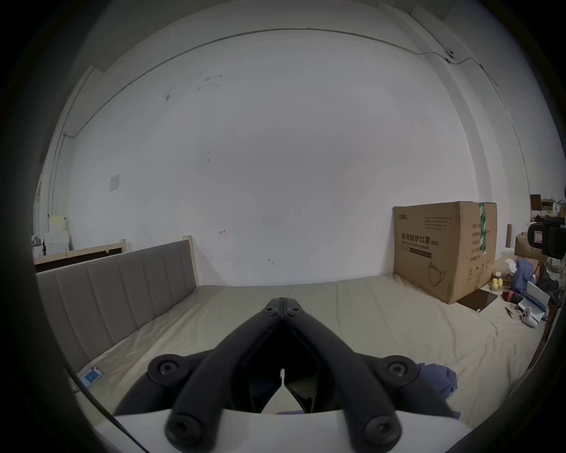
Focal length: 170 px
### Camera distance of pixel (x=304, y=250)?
Roughly 110.3 cm.

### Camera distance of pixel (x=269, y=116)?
Roughly 106.7 cm.

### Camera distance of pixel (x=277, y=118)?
Roughly 106.5 cm.

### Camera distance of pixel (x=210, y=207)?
Roughly 112.4 cm.

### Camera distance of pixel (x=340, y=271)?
Roughly 109.7 cm.

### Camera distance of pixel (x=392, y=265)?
Roughly 107.8 cm.

